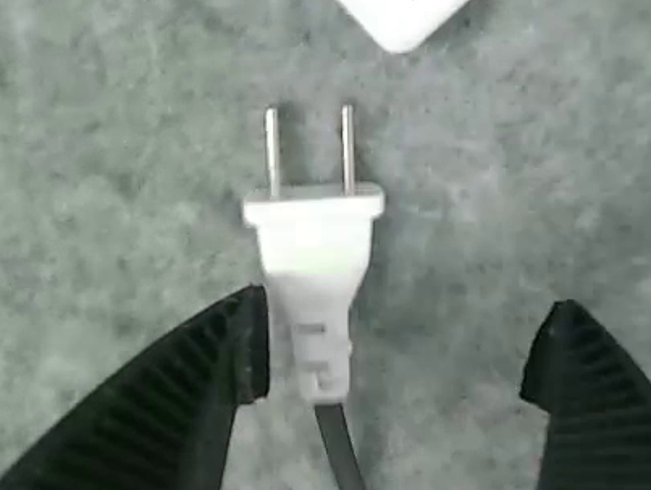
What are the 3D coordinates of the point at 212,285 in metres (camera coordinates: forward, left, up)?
(0.139, 0.021, -0.008)

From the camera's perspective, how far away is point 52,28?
118 mm

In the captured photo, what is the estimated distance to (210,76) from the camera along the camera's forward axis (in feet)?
0.402

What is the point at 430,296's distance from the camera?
143 millimetres

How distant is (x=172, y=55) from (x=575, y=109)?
71mm

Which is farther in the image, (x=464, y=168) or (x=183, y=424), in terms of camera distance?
(x=464, y=168)

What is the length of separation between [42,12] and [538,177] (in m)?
0.090

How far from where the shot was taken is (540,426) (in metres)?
0.158

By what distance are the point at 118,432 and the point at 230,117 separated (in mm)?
56

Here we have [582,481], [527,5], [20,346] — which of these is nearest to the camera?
[582,481]

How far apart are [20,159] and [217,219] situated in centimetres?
3.5

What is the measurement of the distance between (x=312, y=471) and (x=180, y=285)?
0.170 feet

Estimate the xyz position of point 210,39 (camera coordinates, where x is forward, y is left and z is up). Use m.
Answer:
(0.120, 0.019, 0.034)

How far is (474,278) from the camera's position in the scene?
141 mm

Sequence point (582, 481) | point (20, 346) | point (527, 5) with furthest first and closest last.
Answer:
point (20, 346)
point (527, 5)
point (582, 481)

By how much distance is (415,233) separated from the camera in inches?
5.38

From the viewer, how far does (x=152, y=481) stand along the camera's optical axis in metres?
0.090

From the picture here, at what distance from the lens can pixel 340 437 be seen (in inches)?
5.93

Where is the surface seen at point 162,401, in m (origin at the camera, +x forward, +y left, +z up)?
(0.102, 0.022, -0.021)

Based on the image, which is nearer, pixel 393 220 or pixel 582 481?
pixel 582 481

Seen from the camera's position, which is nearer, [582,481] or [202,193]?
[582,481]

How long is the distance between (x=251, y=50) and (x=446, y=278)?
57mm

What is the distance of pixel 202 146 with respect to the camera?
0.419ft
